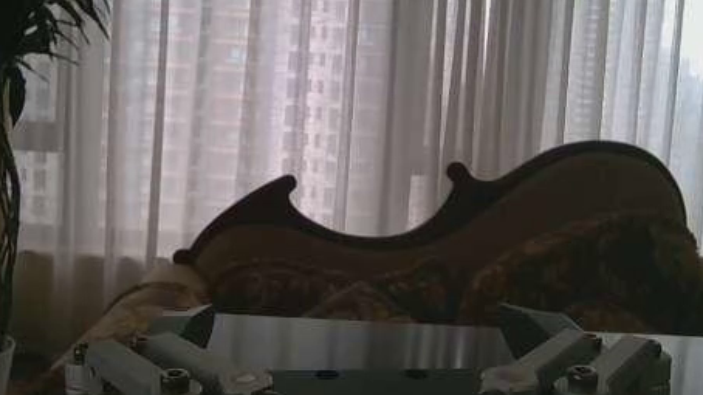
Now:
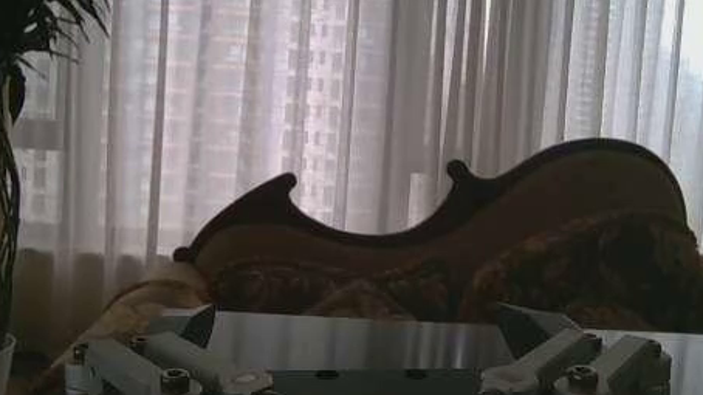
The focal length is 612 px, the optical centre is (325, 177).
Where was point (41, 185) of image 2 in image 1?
[41, 187]
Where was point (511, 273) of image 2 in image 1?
[511, 275]
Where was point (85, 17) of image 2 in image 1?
[86, 19]
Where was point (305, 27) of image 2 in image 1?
[305, 29]
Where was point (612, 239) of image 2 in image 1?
[612, 241]
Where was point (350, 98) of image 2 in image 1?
[350, 100]
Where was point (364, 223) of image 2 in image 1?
[364, 225]
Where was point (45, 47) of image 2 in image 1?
[45, 49]
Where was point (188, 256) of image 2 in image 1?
[188, 258]
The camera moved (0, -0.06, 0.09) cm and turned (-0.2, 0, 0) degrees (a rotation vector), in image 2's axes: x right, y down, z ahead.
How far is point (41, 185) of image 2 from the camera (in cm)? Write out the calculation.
In image 1: (41, 187)
Lens distortion: small
Without the rotation = (41, 187) rotated by (0.2, 0, 0) degrees = (41, 185)
Parallax in x = 41 - 41 = 0 px, too small to triangulate
Depth ≈ 251.0 cm
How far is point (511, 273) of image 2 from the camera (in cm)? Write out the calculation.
In image 1: (511, 275)
Lens distortion: small
Without the rotation = (511, 275) rotated by (0.2, 0, 0) degrees = (511, 273)
Parallax in x = 511 - 511 = 0 px, too small to triangulate
Depth ≈ 174.0 cm
